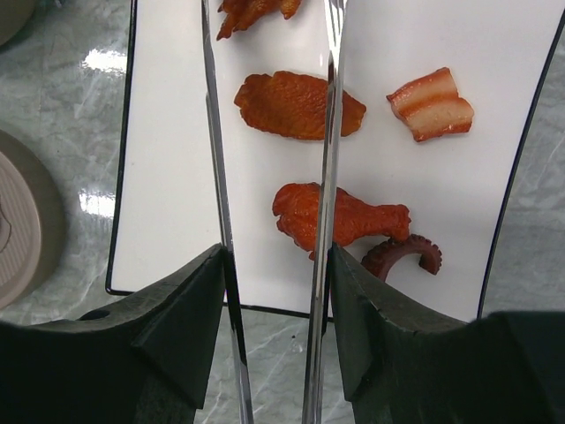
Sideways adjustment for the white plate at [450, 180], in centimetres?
9.5 centimeters right
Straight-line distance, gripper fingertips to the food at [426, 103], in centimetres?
Approximately 11.0 centimeters
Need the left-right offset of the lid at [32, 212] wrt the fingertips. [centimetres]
13.9 centimeters left
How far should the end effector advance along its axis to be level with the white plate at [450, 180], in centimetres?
Approximately 5.6 centimeters
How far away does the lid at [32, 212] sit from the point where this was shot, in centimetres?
Approximately 19.2 centimeters
